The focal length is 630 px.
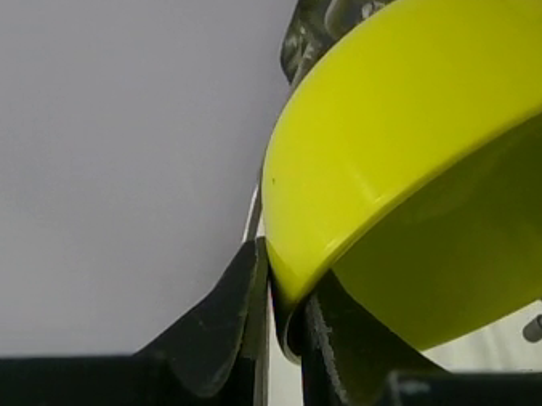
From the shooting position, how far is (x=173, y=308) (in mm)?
687

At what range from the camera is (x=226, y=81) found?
1.837ft

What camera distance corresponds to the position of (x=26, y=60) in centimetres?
51.9

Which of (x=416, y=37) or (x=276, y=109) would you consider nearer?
(x=416, y=37)

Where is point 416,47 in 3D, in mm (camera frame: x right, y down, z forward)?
(24, -26, 104)

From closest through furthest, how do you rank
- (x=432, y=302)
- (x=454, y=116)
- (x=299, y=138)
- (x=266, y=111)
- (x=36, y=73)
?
(x=454, y=116), (x=299, y=138), (x=432, y=302), (x=36, y=73), (x=266, y=111)

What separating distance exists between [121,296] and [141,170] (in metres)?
0.15

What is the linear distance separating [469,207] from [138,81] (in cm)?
41.9

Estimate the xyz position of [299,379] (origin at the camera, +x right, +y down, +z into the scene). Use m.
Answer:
(0.019, 0.118, 0.432)

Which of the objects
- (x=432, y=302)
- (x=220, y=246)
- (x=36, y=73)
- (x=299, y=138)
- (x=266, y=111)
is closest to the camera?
(x=299, y=138)

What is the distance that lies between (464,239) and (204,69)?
407mm

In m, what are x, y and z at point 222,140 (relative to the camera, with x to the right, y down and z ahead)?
(-0.046, -0.059, 0.590)

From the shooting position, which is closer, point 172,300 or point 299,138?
point 299,138

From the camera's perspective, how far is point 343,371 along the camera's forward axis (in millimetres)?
75

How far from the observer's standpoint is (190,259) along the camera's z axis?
657 millimetres

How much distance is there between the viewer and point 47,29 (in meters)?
0.51

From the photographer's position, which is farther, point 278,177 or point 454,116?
point 278,177

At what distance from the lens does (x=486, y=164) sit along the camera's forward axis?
0.569 feet

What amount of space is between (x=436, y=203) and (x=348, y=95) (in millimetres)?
80

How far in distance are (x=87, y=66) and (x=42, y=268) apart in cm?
21.6

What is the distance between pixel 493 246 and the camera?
7.16 inches

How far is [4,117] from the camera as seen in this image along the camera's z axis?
54.2cm

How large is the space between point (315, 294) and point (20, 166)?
51.6 centimetres
